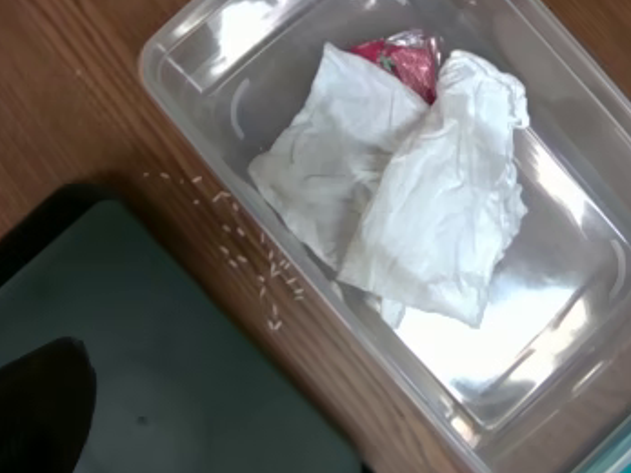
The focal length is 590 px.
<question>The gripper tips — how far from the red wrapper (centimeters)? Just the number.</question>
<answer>31</answer>
